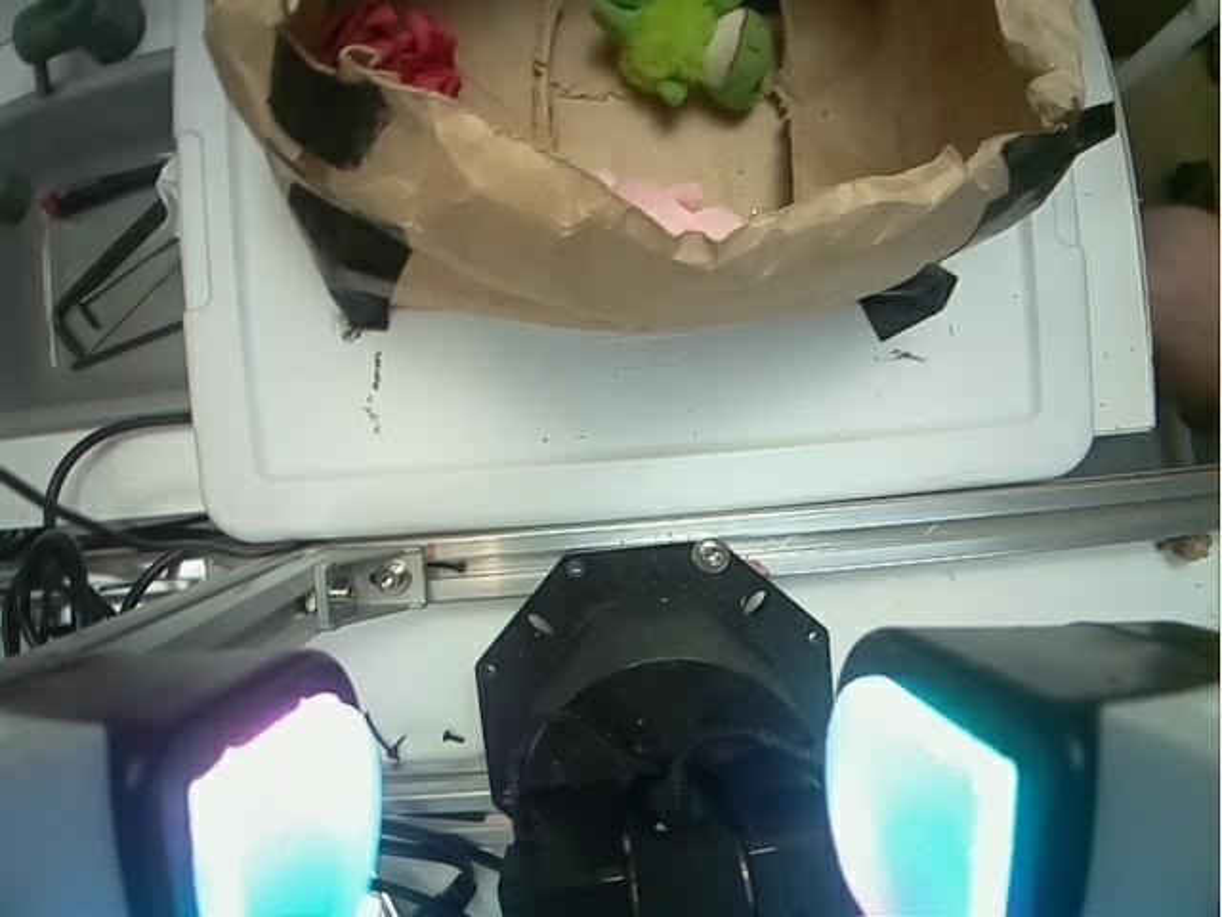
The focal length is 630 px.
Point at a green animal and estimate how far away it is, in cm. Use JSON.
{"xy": [680, 46], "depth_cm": 25.5}
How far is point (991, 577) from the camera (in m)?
0.275
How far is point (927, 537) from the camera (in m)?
0.275
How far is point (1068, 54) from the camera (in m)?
0.186
